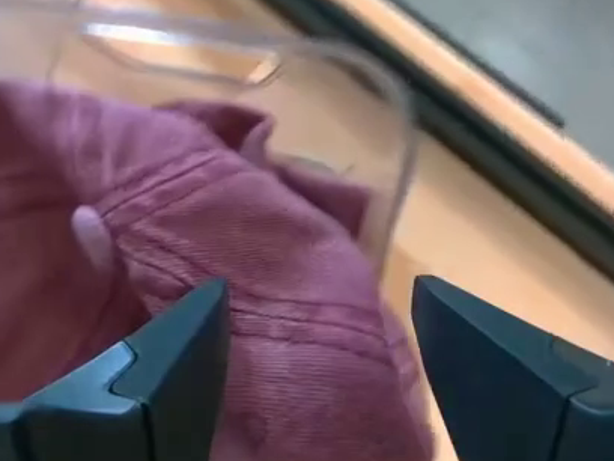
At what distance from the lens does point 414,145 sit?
0.25m

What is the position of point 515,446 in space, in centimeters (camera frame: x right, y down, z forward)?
(2.9, 3.1, 7.1)

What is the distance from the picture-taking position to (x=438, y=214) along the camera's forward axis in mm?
244

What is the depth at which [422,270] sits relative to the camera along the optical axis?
0.24 m

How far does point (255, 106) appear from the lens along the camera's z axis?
0.833 feet

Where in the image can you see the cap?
(32,282)

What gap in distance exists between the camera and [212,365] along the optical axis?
0.292 ft

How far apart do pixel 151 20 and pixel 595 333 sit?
0.908ft

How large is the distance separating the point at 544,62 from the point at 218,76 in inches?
7.06

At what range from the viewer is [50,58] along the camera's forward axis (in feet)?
0.87

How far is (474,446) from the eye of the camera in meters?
0.08

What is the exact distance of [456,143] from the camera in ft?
0.79

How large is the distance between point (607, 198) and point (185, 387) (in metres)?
0.22

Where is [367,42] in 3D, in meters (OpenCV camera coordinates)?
(0.031, -0.095, 0.249)

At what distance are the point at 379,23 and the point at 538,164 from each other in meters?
0.10
